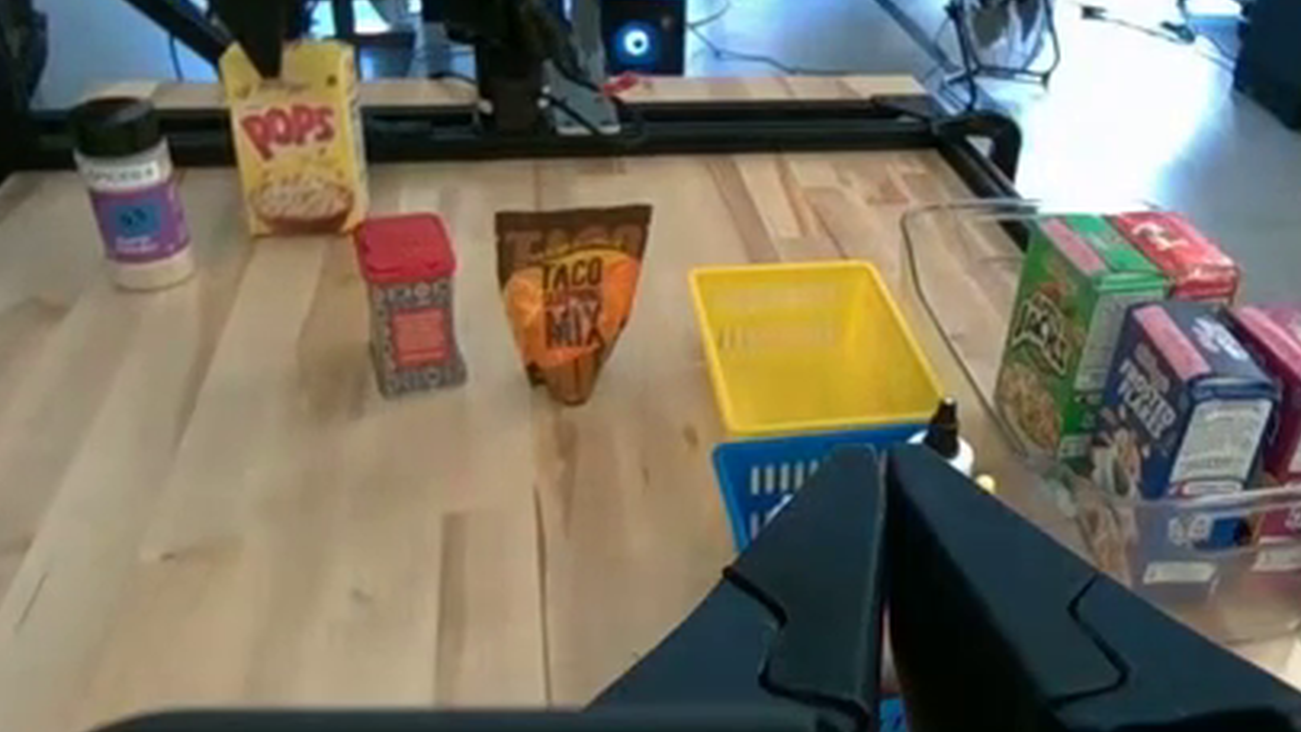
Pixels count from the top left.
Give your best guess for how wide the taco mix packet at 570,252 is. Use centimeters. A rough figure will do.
Around 7 centimeters
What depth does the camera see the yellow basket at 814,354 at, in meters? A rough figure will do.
Around 0.63 meters
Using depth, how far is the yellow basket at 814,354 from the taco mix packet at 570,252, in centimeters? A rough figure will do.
Around 16 centimeters
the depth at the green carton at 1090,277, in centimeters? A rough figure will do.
Around 50 centimeters
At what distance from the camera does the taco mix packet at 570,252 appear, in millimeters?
Around 546 millimeters
